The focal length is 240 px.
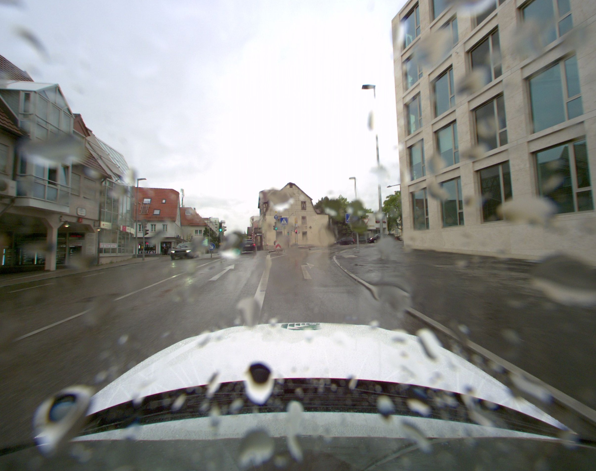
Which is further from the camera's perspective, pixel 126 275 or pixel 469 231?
pixel 469 231

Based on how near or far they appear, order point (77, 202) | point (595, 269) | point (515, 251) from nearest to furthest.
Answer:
point (595, 269), point (515, 251), point (77, 202)

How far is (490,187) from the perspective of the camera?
1382 centimetres

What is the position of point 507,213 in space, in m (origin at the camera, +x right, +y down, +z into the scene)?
(11.27, -1.17, 12.95)

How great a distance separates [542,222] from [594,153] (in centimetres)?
316

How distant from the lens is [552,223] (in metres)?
10.9

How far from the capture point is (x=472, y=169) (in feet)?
47.4

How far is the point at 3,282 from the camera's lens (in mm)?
9497

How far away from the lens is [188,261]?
57.7 ft

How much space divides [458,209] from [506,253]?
157 inches

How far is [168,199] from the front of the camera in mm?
43846

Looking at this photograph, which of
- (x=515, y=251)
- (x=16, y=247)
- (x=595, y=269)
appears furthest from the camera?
(x=16, y=247)

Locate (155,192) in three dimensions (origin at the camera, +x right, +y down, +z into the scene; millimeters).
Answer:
(-26260, -7836, 43965)

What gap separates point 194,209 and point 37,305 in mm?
69562

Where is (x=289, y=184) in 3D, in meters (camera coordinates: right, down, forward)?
(-1.78, -10.17, 47.96)

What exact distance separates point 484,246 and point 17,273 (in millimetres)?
26201

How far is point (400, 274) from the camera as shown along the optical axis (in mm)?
8553

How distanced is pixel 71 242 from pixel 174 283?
13820mm

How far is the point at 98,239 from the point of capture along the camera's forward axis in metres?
16.4

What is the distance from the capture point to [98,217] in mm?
16463

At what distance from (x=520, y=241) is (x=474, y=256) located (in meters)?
2.06

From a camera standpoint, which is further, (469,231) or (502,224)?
(469,231)

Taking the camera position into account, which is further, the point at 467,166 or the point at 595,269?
the point at 467,166
